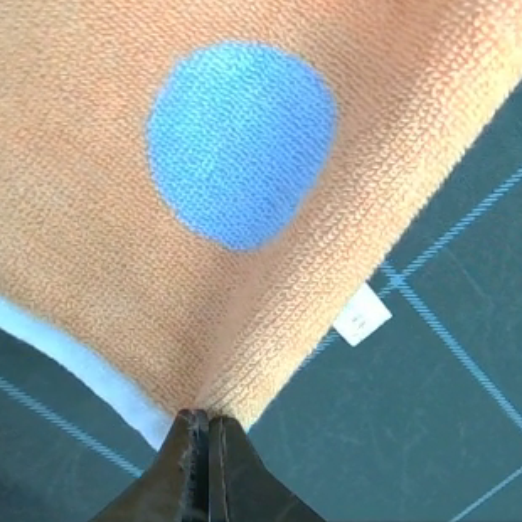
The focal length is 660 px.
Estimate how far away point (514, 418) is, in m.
0.243
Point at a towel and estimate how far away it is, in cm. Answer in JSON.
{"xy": [145, 150], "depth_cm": 14.0}
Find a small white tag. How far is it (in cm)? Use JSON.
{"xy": [366, 314], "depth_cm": 20.7}
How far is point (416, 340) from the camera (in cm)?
21.6
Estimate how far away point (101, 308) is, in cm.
14.7
